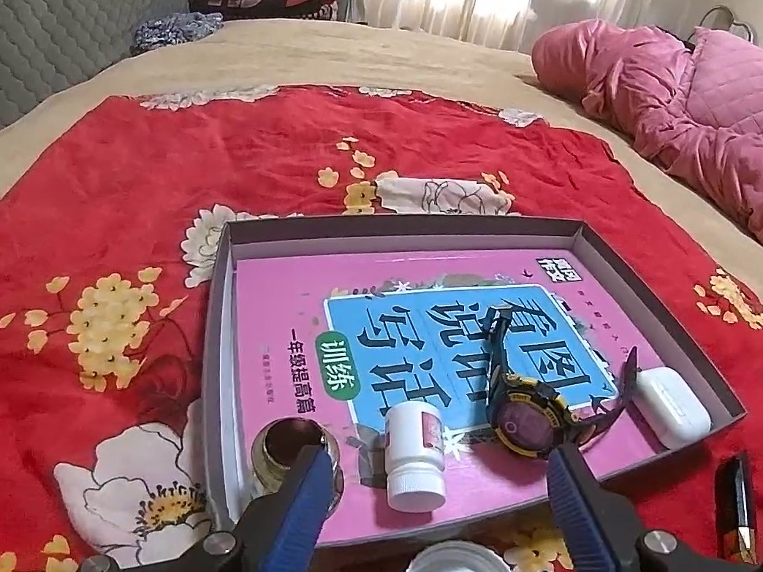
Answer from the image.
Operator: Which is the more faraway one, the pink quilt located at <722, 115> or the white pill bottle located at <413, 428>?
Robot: the pink quilt
